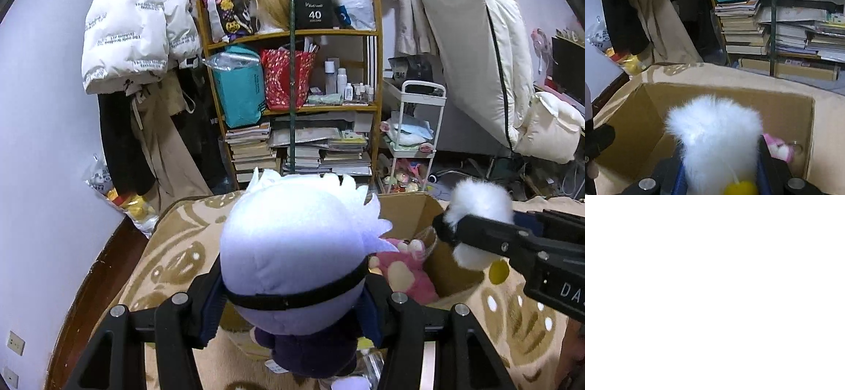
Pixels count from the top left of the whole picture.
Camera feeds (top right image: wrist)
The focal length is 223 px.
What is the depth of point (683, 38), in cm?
107.6
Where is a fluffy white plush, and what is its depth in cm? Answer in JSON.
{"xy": [714, 140], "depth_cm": 9.9}
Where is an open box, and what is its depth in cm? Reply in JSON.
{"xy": [794, 105], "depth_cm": 24.2}
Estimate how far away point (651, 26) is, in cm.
103.6
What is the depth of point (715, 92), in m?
0.28
